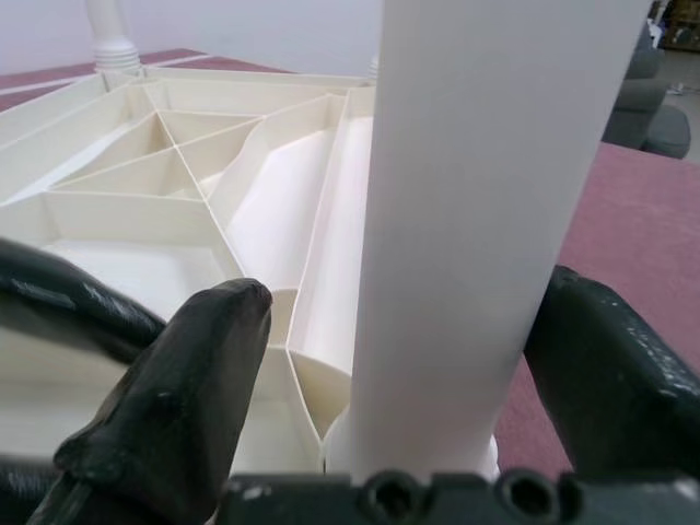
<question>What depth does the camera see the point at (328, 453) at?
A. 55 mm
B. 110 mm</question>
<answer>B.</answer>
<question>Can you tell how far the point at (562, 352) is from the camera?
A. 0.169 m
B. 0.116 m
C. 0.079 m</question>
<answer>C.</answer>
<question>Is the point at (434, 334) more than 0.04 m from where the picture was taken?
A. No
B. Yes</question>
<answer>B.</answer>
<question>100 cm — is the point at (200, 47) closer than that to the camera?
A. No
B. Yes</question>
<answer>B.</answer>
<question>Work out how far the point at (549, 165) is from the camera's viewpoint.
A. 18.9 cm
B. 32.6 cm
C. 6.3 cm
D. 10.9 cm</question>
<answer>C.</answer>
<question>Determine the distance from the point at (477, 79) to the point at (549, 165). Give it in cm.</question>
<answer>1.6 cm</answer>
